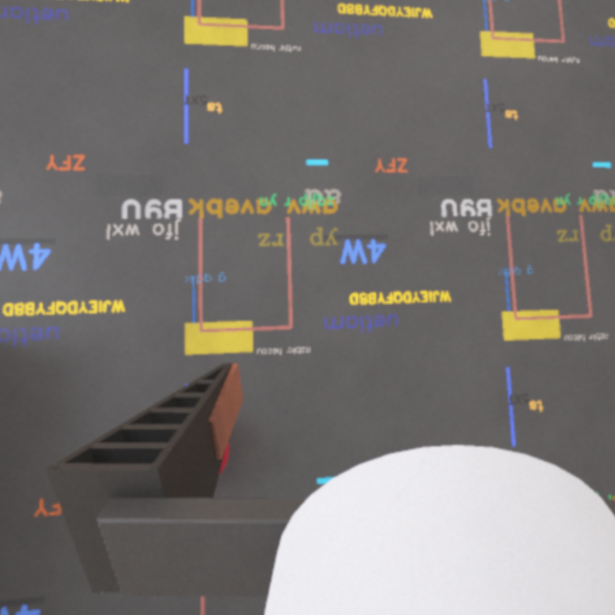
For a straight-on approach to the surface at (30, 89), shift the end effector 24 cm to the left and 4 cm up.
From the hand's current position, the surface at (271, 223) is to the left.
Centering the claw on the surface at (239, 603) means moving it 10 cm to the left and 22 cm down.
